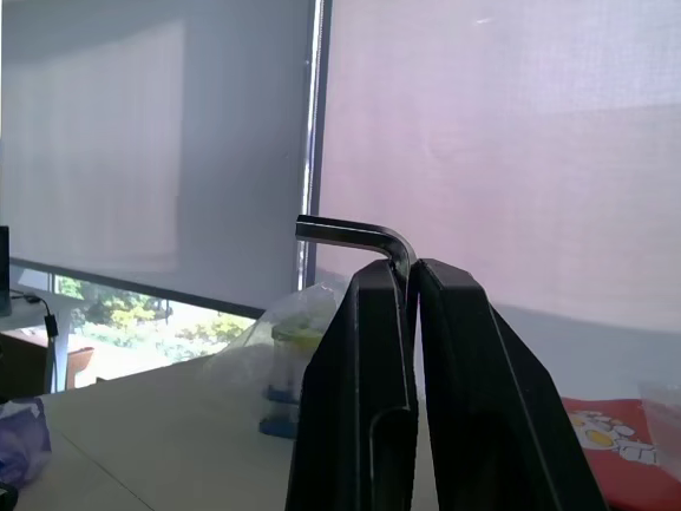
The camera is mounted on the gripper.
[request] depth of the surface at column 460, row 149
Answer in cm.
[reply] Roughly 76.5 centimetres.
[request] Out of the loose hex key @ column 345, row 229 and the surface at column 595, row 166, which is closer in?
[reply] The loose hex key @ column 345, row 229 is nearer.
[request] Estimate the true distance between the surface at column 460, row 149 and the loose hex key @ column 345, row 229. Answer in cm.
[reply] Roughly 71.2 centimetres in a straight line.
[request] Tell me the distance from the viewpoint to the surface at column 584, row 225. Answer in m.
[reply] It's 0.682 metres away.
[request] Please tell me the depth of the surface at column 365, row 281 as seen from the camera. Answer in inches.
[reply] I'd say 3.3 inches.
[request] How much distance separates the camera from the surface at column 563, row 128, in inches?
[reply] Roughly 26.9 inches.
